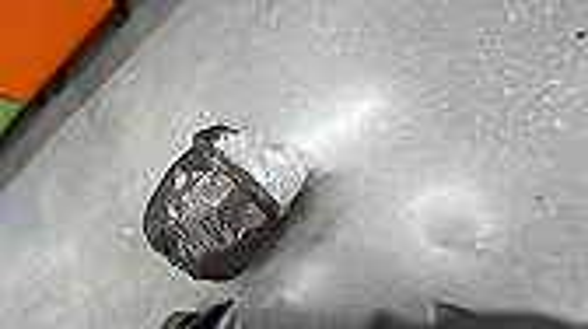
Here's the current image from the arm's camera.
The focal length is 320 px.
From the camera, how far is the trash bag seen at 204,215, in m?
0.579 metres

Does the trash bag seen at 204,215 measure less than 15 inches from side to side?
Yep

